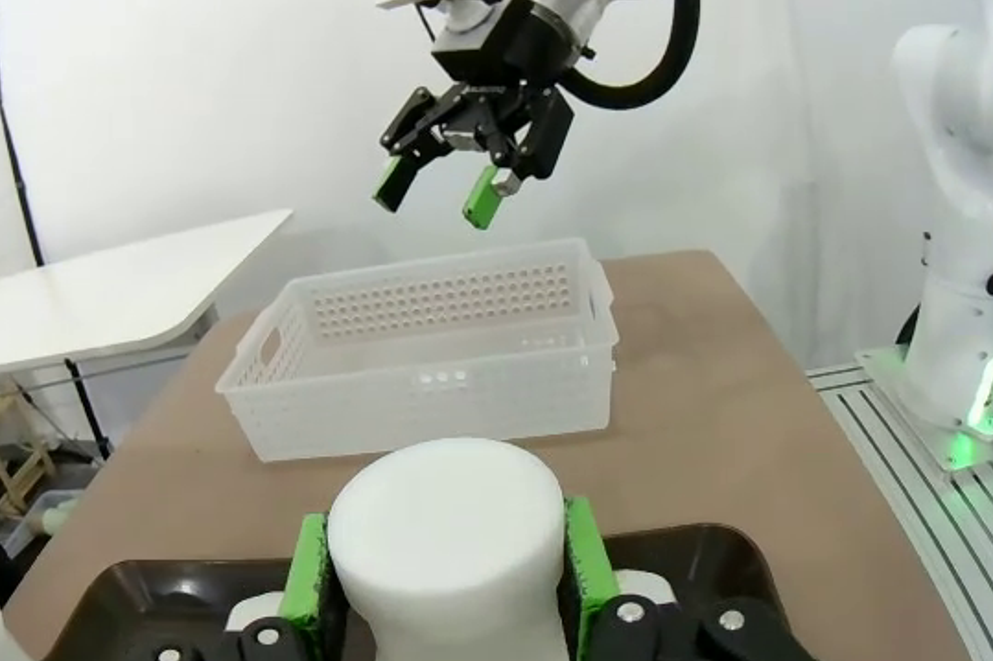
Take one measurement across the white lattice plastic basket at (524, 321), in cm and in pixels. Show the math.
Physical size ≈ 29.1 cm
Edges: (223, 374), (615, 331)
Size in the image = √((615 − 223)² + (374 − 331)²) = 394 px
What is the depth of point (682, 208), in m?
1.303
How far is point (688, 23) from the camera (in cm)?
37.3
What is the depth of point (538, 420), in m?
0.457
